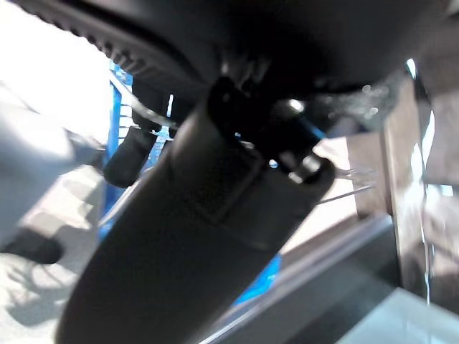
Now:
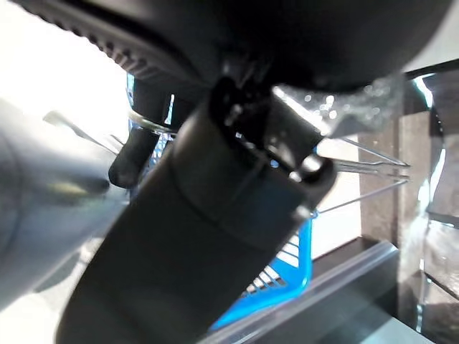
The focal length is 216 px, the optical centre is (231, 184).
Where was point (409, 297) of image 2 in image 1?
[412, 266]
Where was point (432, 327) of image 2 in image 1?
[441, 294]
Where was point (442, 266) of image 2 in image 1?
[443, 232]
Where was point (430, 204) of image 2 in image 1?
[424, 170]
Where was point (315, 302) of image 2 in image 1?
[312, 277]
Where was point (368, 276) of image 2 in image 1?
[366, 248]
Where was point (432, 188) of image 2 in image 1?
[424, 155]
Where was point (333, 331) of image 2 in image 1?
[334, 305]
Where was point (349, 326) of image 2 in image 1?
[351, 299]
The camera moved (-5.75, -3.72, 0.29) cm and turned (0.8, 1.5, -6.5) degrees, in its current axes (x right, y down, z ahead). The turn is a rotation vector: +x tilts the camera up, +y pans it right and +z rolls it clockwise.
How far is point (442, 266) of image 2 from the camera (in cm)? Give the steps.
Match in image 1: (443, 232)
Lens distortion: small
With the camera's turn undone = (443, 232) rotated by (-0.8, -1.5, 6.5) degrees = (426, 257)
Shift in x = 426 - 442 = -16 px
Pixels from centre = 426 - 231 = 195 px
Depth = (focal length · move right - pixels from centre · move ahead) / shift = (216 · (-5.75) - 195 · 0.29) / (-16) = (-1242 - 56.55) / (-16) = -1298.55 / (-16) = 81.2 cm
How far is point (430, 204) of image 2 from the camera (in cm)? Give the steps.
Match in image 1: (424, 170)
Lens distortion: small
With the camera's turn undone = (424, 170) rotated by (-0.8, -1.5, 6.5) degrees = (414, 194)
Shift in x = 414 - 430 = -16 px
Pixels from centre = 414 - 231 = 183 px
Depth = (focal length · move right - pixels from centre · move ahead) / shift = (216 · (-5.75) - 183 · 0.29) / (-16) = (-1242 - 53.07) / (-16) = -1295.07 / (-16) = 80.9 cm
